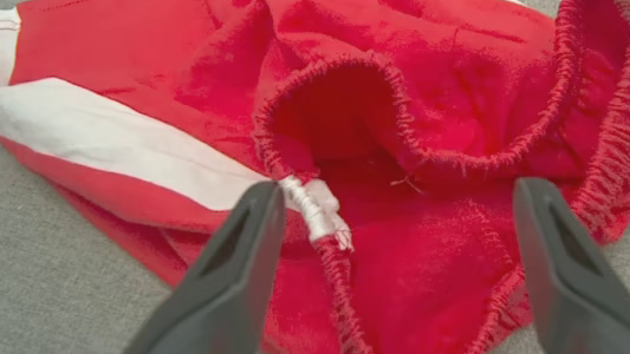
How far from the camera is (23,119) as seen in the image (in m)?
0.235

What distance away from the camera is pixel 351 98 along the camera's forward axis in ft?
0.585

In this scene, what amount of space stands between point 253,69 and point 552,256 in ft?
0.604

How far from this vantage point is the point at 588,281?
0.081 m

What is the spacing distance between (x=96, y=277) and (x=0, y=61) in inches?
5.66

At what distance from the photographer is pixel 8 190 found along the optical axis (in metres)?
0.267

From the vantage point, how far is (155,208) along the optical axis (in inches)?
8.07

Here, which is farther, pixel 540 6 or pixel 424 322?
pixel 540 6

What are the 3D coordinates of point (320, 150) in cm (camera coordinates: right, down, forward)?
(0.3, -0.9, 19.6)

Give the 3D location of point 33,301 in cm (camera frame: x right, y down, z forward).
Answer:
(-10.6, 4.7, 23.6)

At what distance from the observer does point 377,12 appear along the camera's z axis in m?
0.205

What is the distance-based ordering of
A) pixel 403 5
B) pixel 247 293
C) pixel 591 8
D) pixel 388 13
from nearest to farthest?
1. pixel 247 293
2. pixel 591 8
3. pixel 388 13
4. pixel 403 5

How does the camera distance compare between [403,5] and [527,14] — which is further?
[403,5]

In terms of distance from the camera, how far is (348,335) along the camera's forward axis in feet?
0.522

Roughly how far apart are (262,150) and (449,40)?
0.074 metres

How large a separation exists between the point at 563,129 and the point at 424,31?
5.6cm

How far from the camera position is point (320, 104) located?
0.178 m

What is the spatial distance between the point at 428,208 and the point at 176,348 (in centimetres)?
12.6

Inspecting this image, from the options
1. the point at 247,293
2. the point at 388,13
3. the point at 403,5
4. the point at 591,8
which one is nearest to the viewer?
the point at 247,293

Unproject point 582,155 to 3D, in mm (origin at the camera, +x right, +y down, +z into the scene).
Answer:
(89, -7, 185)

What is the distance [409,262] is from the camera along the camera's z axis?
0.186 metres

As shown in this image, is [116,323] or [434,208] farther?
[116,323]

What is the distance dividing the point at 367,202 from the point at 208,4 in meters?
0.144
